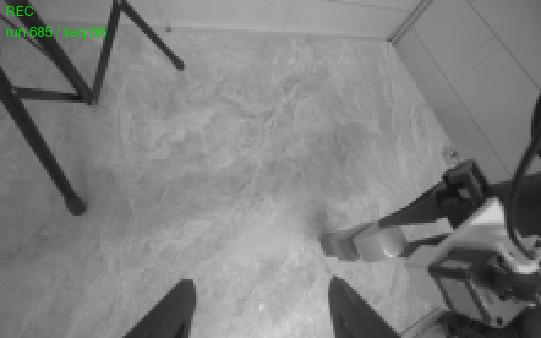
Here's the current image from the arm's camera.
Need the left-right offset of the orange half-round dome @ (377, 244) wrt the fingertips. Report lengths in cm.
Should be 14.6 centimetres right.
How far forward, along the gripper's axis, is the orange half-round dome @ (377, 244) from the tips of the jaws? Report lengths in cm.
It's 11.6 centimetres.
